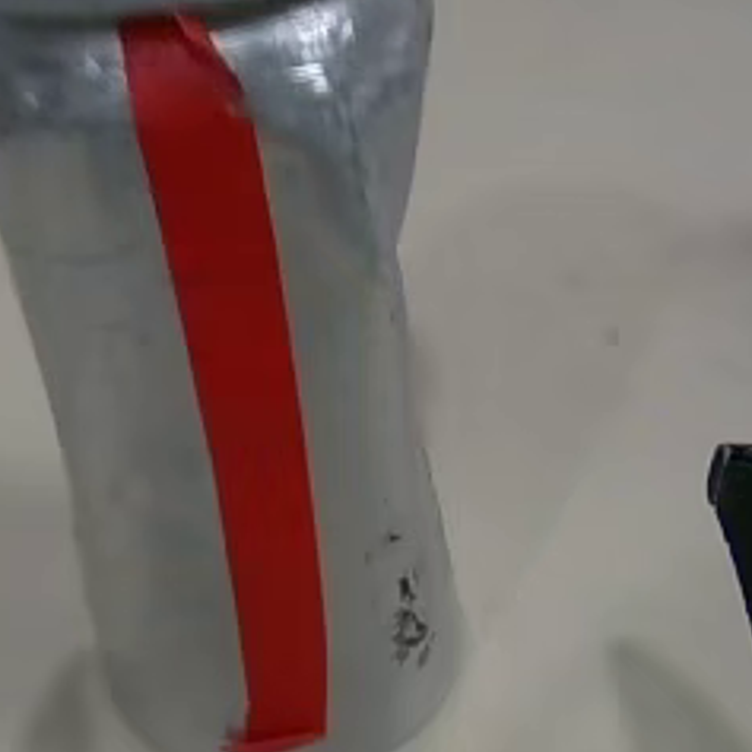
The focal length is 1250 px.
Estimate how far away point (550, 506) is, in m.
0.193
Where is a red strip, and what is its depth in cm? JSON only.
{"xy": [201, 157], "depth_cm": 11.0}
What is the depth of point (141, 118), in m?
0.108
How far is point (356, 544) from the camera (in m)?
0.141
